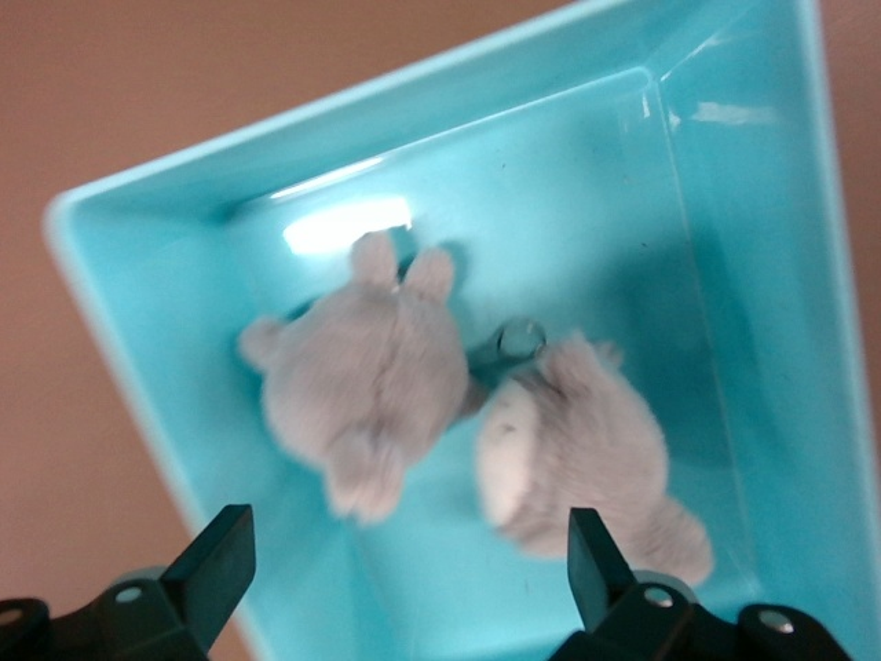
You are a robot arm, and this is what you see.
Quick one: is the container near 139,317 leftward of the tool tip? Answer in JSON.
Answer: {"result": true}
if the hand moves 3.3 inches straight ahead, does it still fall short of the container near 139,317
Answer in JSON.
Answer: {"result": false}
